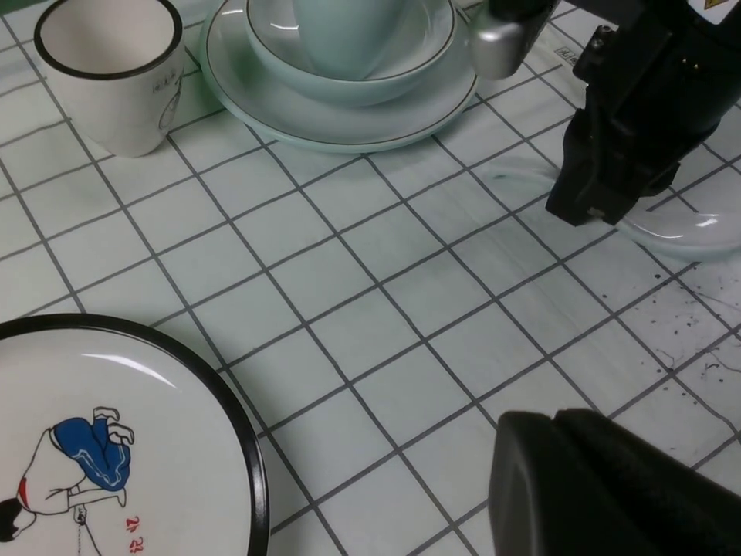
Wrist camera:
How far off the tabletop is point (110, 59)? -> approx. 42 millimeters
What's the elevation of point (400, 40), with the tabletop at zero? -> approx. 43 millimeters
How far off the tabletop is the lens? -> approx. 318 millimeters
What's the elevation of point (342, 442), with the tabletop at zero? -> approx. 0 millimeters
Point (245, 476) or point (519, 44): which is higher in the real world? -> point (519, 44)
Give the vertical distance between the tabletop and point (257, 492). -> approx. 18 millimeters
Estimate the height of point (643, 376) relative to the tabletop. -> approx. 0 millimeters
